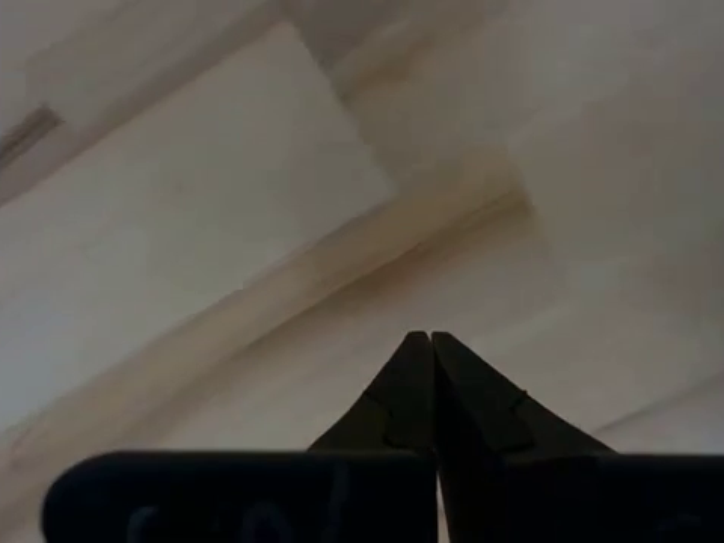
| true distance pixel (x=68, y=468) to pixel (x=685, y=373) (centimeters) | 18 |
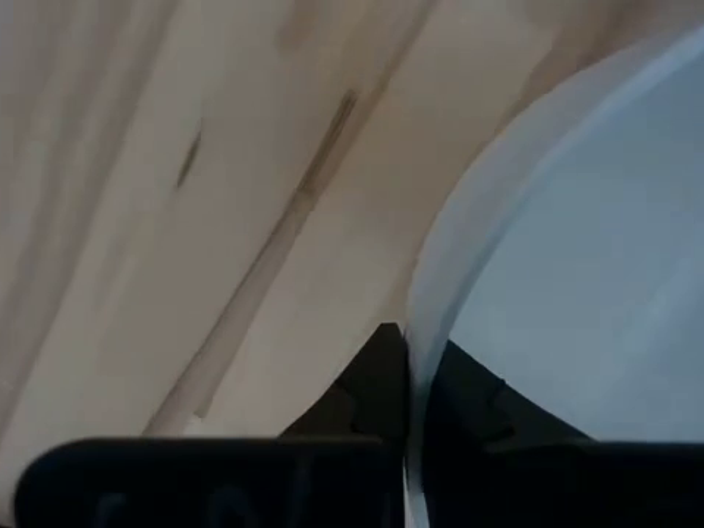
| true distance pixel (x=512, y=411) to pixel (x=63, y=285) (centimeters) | 18 |
